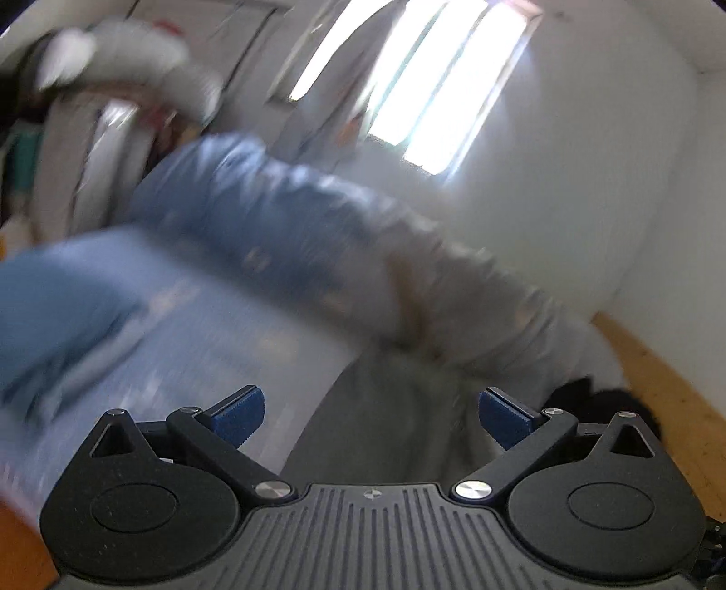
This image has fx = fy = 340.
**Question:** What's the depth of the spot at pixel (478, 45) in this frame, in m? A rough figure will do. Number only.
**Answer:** 1.16

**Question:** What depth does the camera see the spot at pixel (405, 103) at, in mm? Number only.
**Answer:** 1324

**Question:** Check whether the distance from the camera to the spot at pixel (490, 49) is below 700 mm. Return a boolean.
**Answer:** False

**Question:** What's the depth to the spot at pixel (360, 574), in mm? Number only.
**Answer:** 38

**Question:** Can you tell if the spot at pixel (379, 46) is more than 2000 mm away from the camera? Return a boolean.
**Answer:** False

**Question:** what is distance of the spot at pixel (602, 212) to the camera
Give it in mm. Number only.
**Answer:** 1373

